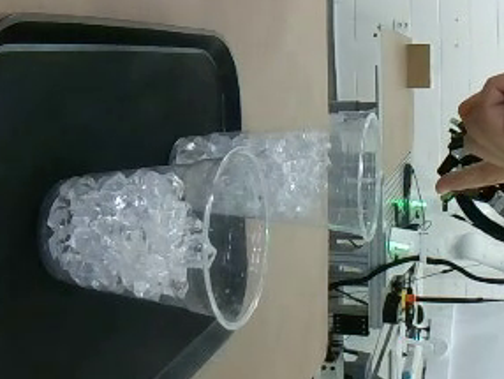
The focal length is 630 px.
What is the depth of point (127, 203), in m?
0.30
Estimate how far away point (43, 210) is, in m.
0.32
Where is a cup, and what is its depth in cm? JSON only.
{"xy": [170, 235], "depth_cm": 28.9}
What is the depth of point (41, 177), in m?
0.32
